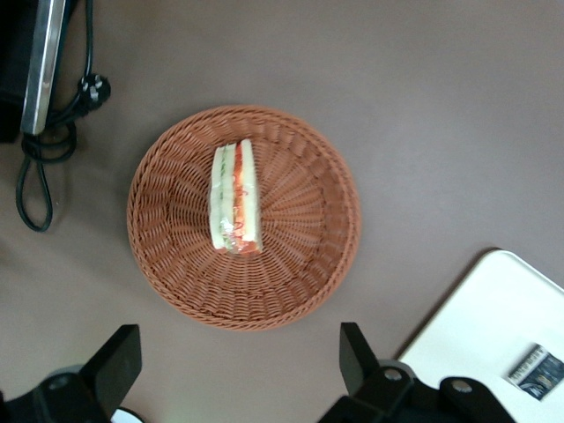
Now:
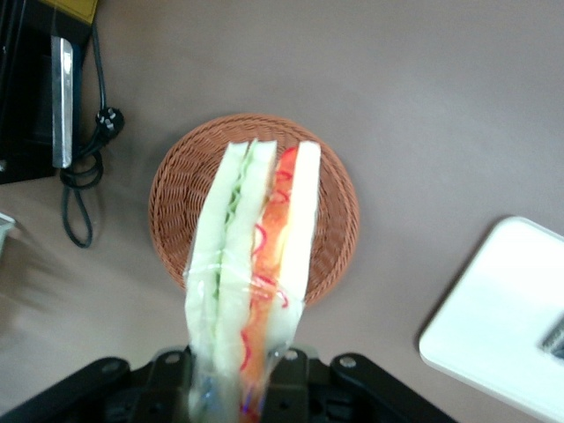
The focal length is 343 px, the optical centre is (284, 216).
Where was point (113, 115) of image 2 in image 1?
[99, 84]
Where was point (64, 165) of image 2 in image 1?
[34, 131]
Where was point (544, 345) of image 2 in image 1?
[510, 376]
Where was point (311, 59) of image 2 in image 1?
[330, 61]
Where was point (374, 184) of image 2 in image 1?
[374, 200]
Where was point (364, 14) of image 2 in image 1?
[390, 25]
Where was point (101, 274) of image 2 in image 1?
[56, 264]
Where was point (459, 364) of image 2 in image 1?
hidden
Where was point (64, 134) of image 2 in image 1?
[41, 95]
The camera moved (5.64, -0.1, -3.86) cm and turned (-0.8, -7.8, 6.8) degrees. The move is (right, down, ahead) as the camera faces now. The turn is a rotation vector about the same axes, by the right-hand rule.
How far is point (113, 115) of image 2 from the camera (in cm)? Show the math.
Match in image 1: (99, 84)
Lens distortion: small
Corrected for the turn = (99, 84) rotated by (0.8, 7.8, -6.8) degrees = (141, 106)
Shift in x = 141 - 113 = 28 px
Pixels from centre = 141 - 284 = -143 px
Depth = (focal length * move right - pixels from centre * move ahead) / shift = (343 * 5.64 - (-143) * (-3.86)) / 28 = (1934.52 - 551.98) / 28 = 1382.54 / 28 = 49.4 cm
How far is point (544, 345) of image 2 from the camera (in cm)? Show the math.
Match in image 1: (510, 376)
Lens distortion: small
Corrected for the turn = (510, 376) rotated by (0.8, 7.8, -6.8) degrees = (602, 354)
Shift in x = 602 - 544 = 58 px
Pixels from centre = 602 - 284 = 318 px
Depth = (focal length * move right - pixels from centre * move ahead) / shift = (343 * 5.64 - 318 * (-3.86)) / 58 = (1934.52 - (-1227.48)) / 58 = 3162 / 58 = 54.5 cm
